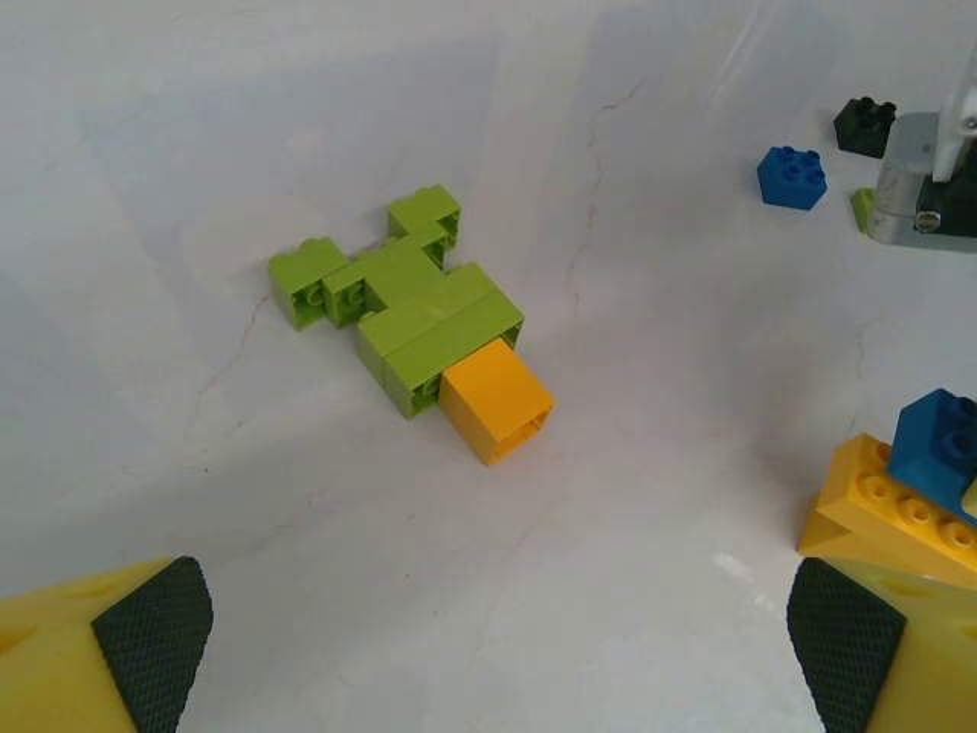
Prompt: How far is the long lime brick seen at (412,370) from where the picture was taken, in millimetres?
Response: About 249 millimetres

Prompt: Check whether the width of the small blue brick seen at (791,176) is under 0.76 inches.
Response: No

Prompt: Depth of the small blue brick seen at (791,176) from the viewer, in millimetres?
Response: About 360 millimetres

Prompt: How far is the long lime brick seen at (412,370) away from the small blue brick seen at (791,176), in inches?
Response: About 10.5 inches

